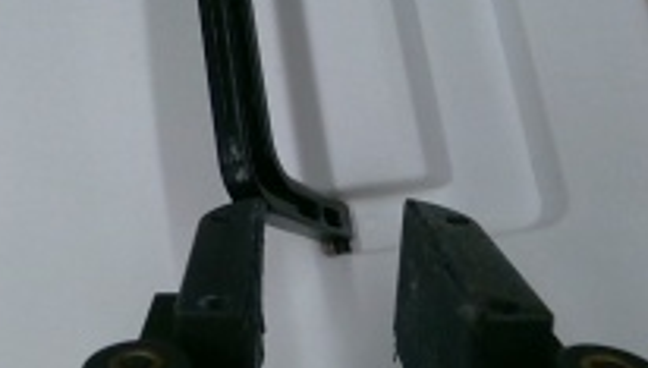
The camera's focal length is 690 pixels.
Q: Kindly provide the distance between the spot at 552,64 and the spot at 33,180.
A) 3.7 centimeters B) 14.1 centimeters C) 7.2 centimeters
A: B
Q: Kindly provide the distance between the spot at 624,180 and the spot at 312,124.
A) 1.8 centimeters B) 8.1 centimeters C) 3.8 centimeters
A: B
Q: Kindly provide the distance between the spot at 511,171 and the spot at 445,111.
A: 2.3 centimeters.
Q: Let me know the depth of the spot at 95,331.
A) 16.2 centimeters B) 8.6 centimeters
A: A
